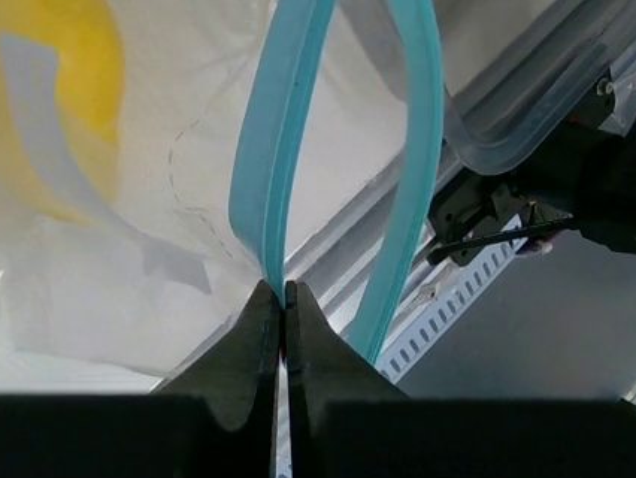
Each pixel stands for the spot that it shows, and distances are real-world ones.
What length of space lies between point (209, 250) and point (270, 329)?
0.775ft

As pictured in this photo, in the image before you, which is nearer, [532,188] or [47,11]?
[47,11]

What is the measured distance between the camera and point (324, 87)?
13.19 inches

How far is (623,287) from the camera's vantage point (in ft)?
2.10

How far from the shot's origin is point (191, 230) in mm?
326

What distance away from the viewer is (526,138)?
1.031 feet

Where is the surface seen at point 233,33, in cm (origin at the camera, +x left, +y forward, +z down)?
(4.3, 29.2, -10.5)

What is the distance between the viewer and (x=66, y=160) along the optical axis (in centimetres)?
26.9

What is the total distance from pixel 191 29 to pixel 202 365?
0.755 ft

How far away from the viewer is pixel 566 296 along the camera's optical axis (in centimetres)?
57.9

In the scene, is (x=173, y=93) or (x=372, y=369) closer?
(x=372, y=369)

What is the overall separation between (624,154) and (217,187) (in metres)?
0.25

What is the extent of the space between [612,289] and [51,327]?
558 millimetres

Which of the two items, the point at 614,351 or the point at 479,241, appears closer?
the point at 479,241

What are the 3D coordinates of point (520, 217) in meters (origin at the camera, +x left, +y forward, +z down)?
(-0.164, 0.479, -0.018)

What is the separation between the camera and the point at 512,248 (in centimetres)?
50.0

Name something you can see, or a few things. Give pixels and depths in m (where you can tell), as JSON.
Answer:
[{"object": "yellow fruit", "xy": [81, 20], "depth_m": 0.245}, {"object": "blue zipper", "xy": [293, 109]}]

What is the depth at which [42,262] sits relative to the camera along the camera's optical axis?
0.926ft
